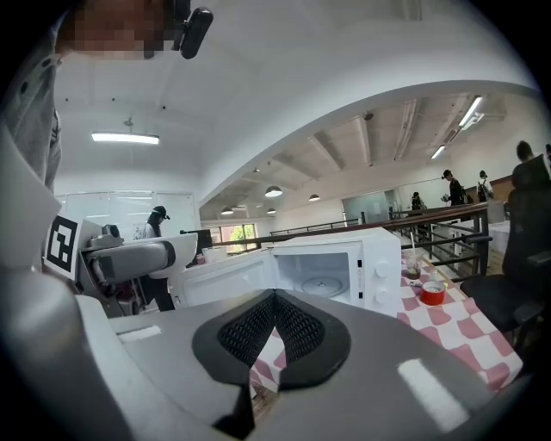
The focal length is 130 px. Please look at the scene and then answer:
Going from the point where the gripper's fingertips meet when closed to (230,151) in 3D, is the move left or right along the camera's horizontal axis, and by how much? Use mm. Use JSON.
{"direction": "left", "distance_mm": 832}

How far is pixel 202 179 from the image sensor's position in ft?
10.03

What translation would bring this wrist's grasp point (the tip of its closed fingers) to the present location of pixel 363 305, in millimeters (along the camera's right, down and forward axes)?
(267, 195, 195)

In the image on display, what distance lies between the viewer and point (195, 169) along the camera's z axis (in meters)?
3.08

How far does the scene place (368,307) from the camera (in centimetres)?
28.2

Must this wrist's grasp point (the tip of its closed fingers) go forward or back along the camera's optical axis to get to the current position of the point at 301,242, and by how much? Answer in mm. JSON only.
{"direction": "forward", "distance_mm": 376}

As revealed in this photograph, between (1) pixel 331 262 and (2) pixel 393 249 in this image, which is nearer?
(2) pixel 393 249

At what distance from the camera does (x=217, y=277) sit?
0.35m

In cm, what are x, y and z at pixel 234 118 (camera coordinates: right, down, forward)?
(-78.4, -197.3, 205.3)

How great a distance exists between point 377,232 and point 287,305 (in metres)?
0.47

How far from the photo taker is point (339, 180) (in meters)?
4.80

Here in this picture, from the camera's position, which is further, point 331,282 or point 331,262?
point 331,262

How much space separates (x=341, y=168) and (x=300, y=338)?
5.76 metres

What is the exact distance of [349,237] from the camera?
391mm

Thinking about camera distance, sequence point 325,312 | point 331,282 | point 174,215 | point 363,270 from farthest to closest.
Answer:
point 174,215
point 331,282
point 363,270
point 325,312

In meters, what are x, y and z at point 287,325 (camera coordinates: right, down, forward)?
(0.009, 0.078, 0.082)

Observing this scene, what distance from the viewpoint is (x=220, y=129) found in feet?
7.75

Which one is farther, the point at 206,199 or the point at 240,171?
the point at 206,199

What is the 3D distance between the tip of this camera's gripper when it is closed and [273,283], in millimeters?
442

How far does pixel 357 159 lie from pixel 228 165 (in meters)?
4.80

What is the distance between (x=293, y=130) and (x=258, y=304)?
1.70 m

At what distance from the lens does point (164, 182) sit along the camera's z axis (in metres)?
2.50

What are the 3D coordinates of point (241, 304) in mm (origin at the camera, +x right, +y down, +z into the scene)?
(-24, 59, 81)

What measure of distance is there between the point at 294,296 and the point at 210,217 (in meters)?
5.01

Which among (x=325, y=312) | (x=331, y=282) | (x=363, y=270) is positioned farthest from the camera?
(x=331, y=282)

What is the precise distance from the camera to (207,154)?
282.1cm

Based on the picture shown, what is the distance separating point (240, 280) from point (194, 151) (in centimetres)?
398.9
